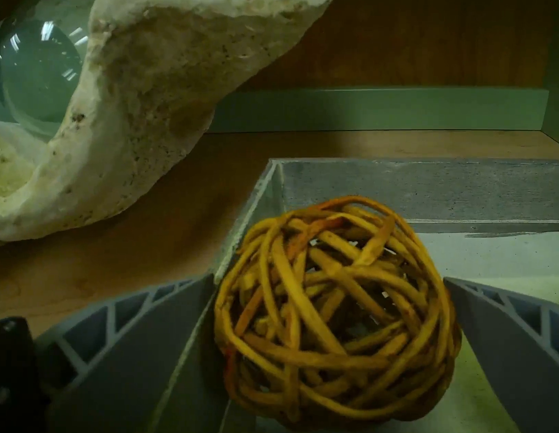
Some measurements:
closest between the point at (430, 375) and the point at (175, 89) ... the point at (430, 375)
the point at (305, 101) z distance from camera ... 0.396 metres
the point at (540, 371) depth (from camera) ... 0.060 metres
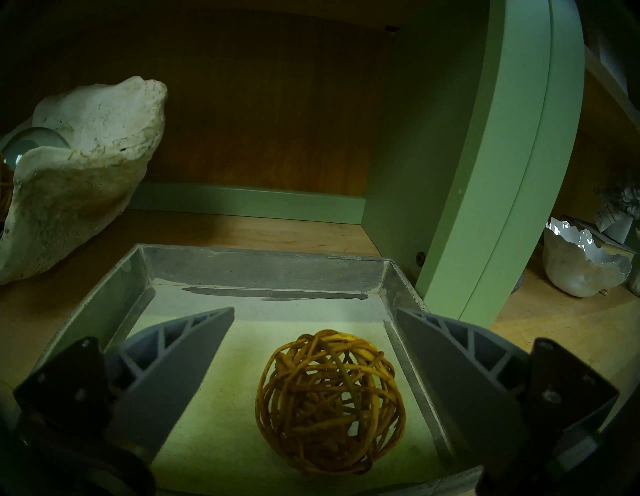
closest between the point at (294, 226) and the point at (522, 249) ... the point at (522, 249)
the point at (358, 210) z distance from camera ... 0.467 metres
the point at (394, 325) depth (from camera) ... 0.241 metres
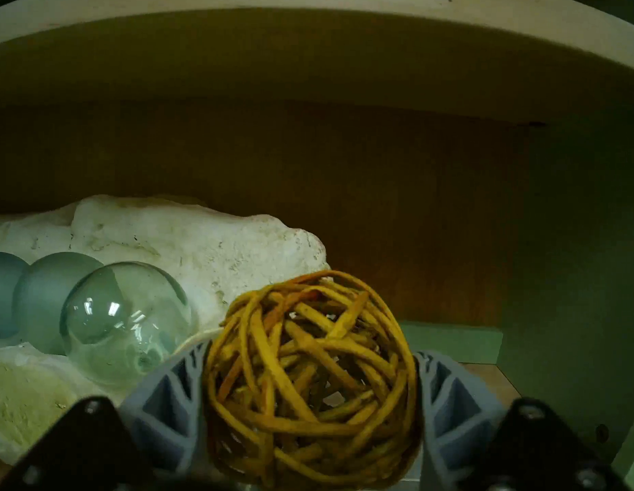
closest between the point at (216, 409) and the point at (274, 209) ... the point at (216, 409)
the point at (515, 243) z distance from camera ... 0.441 metres
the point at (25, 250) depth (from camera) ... 0.383 metres
